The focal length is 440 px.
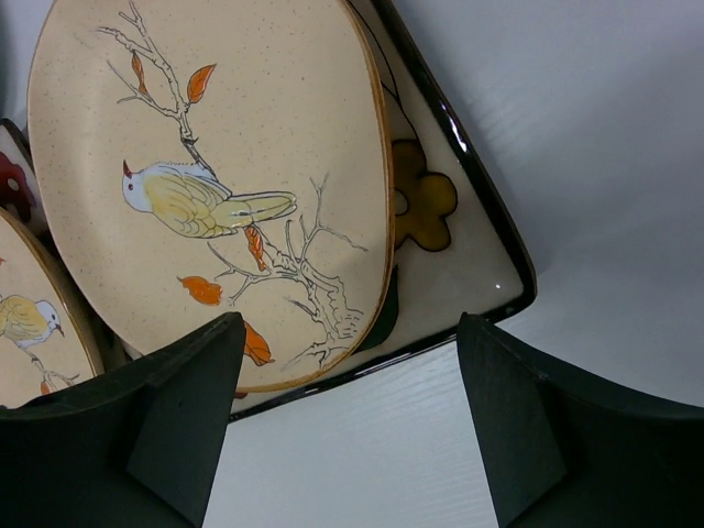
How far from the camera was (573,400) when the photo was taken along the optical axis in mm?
73

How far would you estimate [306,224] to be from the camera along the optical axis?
0.618 feet

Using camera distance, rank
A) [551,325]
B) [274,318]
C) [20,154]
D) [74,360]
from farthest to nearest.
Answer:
1. [74,360]
2. [20,154]
3. [274,318]
4. [551,325]

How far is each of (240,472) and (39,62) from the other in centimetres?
25.3

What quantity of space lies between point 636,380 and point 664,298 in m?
0.035

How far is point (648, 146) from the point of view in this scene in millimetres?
149

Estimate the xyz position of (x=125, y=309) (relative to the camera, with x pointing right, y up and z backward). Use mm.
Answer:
(-121, -26, -234)

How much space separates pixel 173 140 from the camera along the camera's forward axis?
0.669 feet

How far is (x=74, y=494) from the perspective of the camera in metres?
0.062

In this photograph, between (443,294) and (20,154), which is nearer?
(443,294)

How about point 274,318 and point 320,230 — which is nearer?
point 320,230

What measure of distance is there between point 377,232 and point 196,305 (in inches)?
4.38

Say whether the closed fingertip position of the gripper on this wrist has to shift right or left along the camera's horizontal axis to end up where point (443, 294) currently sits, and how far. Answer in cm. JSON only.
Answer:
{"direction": "right", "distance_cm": 3.9}

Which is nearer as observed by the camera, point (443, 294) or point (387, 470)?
point (443, 294)

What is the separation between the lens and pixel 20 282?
28.2cm

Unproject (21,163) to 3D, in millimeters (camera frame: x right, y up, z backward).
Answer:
(-194, 59, -254)

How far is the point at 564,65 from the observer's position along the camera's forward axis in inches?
5.96

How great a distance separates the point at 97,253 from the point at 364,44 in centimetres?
17.9

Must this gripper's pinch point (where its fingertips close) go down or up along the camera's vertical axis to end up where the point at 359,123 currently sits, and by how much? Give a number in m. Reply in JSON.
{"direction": "up", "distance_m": 0.072}

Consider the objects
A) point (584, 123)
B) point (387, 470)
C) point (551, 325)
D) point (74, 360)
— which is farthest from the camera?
point (74, 360)

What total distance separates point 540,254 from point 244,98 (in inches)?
5.44

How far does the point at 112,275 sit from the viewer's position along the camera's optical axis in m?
0.234

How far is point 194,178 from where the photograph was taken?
0.675 ft

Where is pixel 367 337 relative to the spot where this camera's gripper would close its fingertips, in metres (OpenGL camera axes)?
(0.009, -0.013, -0.046)

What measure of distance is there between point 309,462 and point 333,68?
209mm

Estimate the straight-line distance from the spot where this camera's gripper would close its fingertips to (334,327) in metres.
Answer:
0.041

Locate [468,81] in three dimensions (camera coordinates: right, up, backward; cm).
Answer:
(4.6, 6.9, -16.5)
